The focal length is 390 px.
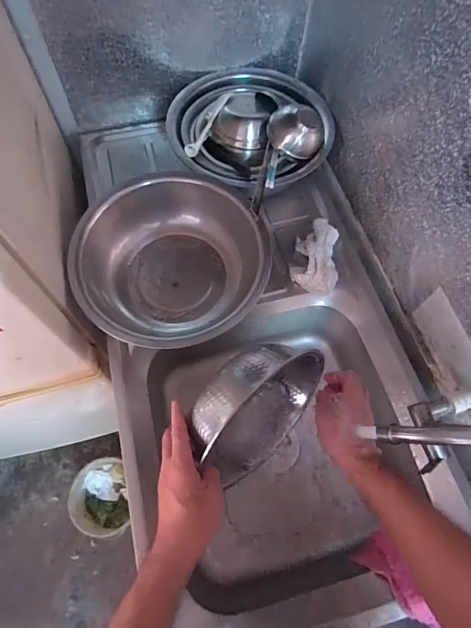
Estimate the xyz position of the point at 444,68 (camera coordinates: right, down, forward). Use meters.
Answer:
(0.272, -0.321, 0.498)

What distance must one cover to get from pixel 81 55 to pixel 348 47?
1.692 feet

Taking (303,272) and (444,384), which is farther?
(303,272)

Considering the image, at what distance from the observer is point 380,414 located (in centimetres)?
72.6

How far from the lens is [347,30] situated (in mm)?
680

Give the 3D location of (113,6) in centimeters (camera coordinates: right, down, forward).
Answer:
(-22.7, -57.3, 69.1)

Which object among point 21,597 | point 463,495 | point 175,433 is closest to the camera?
point 175,433

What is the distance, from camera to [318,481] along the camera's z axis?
0.801 metres

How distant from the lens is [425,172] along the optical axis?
58.5 cm

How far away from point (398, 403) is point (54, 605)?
47.57 inches

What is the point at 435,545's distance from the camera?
38.5 centimetres

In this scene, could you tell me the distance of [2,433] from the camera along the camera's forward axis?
1262 millimetres

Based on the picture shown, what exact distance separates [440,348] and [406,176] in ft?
0.934

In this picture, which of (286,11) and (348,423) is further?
(286,11)

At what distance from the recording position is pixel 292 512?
781mm

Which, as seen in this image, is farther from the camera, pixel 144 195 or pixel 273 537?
pixel 273 537

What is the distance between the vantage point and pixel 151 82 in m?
0.831

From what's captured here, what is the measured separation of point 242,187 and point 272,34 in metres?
0.396

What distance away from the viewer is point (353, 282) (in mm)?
747

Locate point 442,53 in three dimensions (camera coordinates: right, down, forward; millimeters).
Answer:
(268, -338, 495)

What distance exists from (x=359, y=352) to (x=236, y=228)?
0.333m

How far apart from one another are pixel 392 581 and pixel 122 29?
40.93 inches

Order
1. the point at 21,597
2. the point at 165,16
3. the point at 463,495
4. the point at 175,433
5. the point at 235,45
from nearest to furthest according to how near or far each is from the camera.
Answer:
the point at 175,433, the point at 463,495, the point at 165,16, the point at 235,45, the point at 21,597
